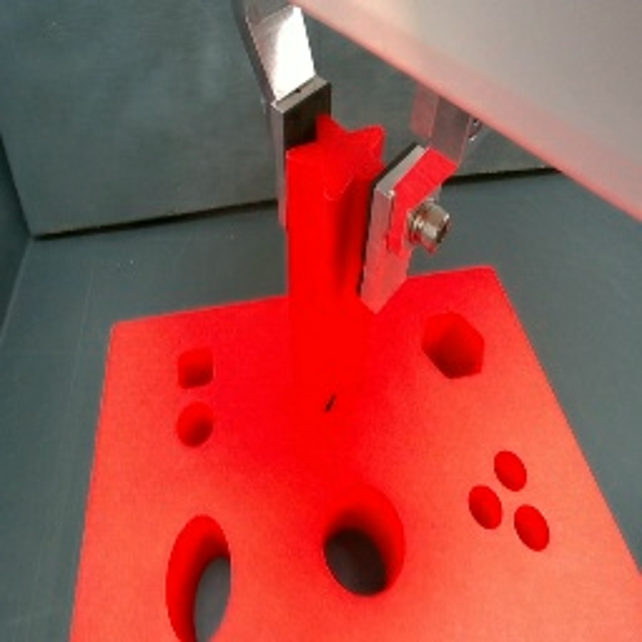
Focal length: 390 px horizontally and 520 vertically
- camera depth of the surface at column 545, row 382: 20 centimeters
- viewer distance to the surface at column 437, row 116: 10 centimeters
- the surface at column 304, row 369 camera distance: 17 centimeters
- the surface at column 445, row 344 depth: 24 centimeters
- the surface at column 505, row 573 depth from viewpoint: 16 centimeters
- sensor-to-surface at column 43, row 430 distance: 24 centimeters
